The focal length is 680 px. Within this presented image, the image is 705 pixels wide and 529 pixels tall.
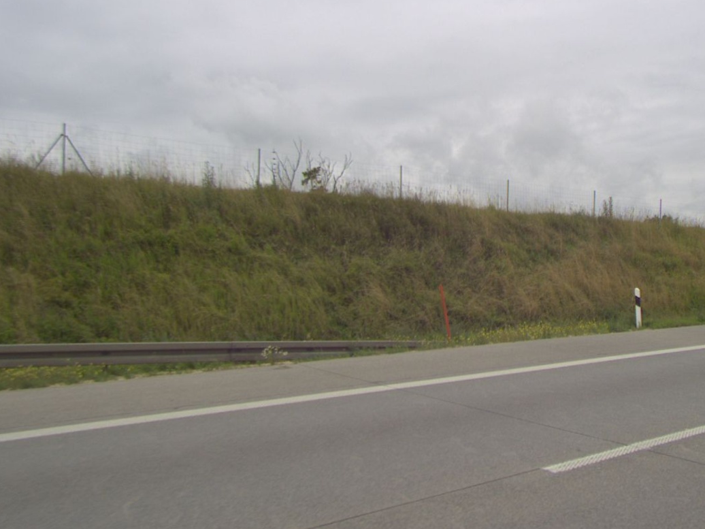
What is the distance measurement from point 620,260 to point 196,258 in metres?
15.9

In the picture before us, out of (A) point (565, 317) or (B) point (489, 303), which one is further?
(B) point (489, 303)

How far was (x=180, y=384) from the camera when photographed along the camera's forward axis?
9.44 m

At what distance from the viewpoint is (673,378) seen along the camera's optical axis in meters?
8.81

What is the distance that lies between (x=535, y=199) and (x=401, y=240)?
8.04 m

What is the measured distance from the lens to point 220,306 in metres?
15.3

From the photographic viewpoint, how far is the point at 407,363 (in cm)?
1075

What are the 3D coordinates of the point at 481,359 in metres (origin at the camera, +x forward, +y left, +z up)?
(11.08, -2.15, -1.52)

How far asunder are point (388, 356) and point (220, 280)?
5832 mm

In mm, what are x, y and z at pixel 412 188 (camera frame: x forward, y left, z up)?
(23599, -2119, 2569)

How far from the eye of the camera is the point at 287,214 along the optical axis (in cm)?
1949

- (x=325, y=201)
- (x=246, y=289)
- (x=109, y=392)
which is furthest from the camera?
(x=325, y=201)

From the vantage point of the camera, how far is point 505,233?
921 inches

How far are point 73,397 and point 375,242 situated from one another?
12.2 metres

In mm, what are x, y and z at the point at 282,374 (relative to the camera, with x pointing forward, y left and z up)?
(10033, 977, -1534)

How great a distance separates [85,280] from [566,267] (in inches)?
575

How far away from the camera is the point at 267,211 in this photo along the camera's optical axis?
19.1m

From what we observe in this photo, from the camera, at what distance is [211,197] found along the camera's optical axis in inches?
724

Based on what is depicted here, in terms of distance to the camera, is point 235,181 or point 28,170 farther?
point 235,181

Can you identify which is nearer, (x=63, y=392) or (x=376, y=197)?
(x=63, y=392)

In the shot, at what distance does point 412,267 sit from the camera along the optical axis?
19029mm

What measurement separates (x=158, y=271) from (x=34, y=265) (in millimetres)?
2336

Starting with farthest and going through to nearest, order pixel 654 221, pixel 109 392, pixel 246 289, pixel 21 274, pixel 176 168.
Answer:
1. pixel 654 221
2. pixel 176 168
3. pixel 246 289
4. pixel 21 274
5. pixel 109 392
